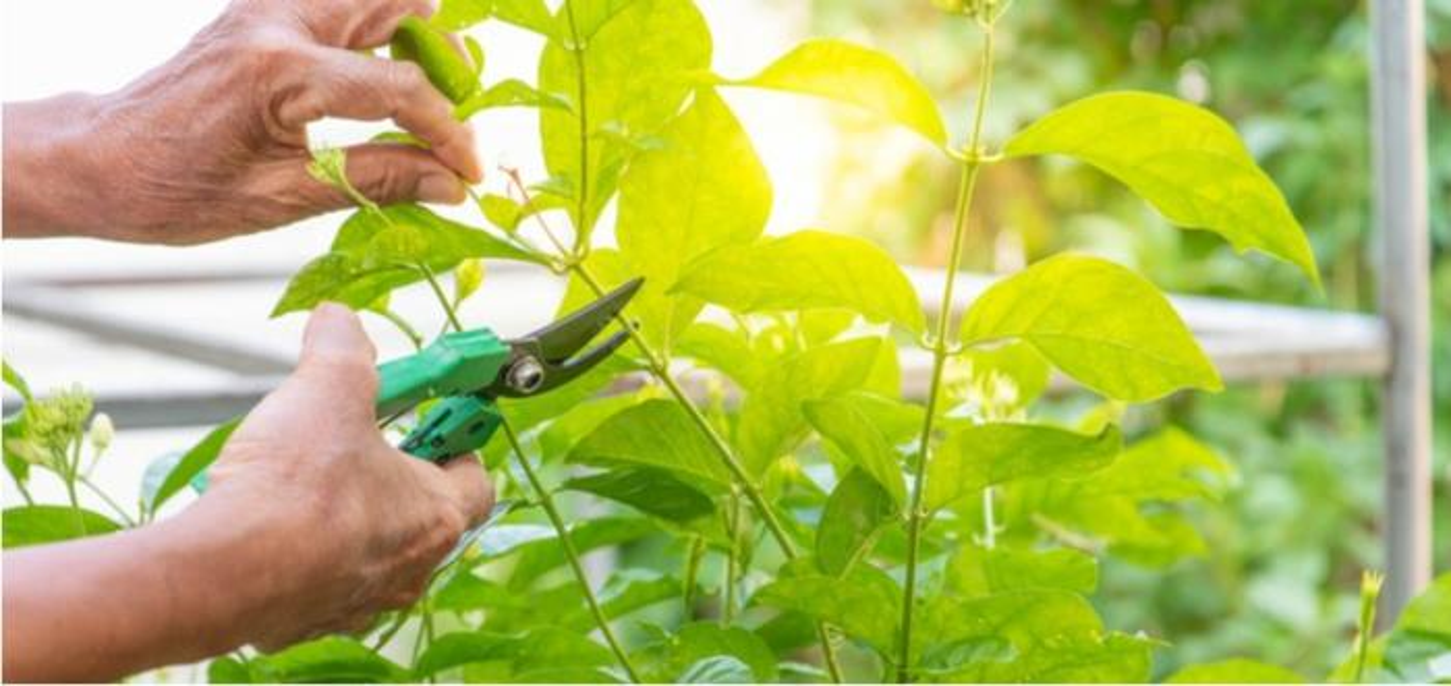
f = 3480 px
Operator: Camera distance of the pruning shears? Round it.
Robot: about 5 feet
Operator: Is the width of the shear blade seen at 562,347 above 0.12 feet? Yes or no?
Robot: no
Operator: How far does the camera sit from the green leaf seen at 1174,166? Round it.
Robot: about 4 feet
